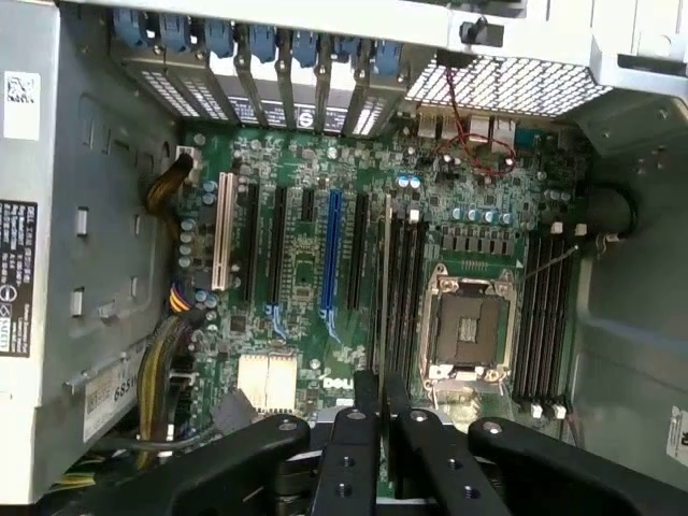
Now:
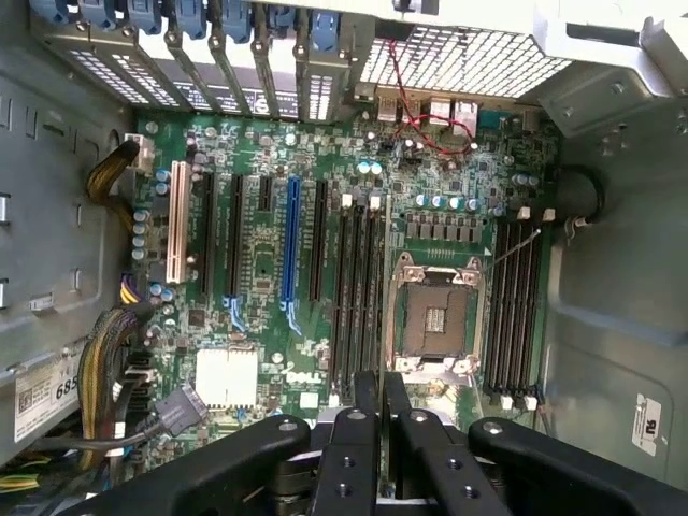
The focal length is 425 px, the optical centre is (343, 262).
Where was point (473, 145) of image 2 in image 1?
[508, 161]
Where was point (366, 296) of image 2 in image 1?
[402, 305]
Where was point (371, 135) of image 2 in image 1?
[411, 151]
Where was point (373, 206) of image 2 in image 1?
[412, 219]
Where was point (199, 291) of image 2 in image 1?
[242, 299]
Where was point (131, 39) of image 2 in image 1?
[203, 62]
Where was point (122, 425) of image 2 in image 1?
[171, 427]
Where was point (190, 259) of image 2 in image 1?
[235, 267]
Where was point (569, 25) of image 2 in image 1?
[620, 55]
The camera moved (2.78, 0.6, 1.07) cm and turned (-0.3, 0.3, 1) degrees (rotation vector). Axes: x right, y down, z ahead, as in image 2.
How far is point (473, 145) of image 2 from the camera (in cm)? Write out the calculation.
Match in image 1: (508, 161)
Lens distortion: small
Corrected for the turn = (508, 161) rotated by (0.3, -0.3, -1) degrees = (504, 156)
Disparity in x = 504 - 473 = 31 px
Pixels from centre = 504 - 343 = 161 px
Depth = (focal length · move right - pixels from centre · move ahead) / disparity = (425 · 2.78 - 161 · 1.07) / 31 = (1181.5 - 172.27) / 31 = 1009.23 / 31 = 32.6 cm
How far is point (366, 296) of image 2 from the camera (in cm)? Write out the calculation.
Match in image 1: (402, 305)
Lens distortion: small
Corrected for the turn = (402, 305) rotated by (0.3, -0.3, -1) degrees = (400, 302)
Disparity in x = 400 - 366 = 34 px
Pixels from centre = 400 - 343 = 57 px
Depth = (focal length · move right - pixels from centre · move ahead) / disparity = (425 · 2.78 - 57 · 1.07) / 34 = (1181.5 - 60.99) / 34 = 1120.51 / 34 = 33.0 cm
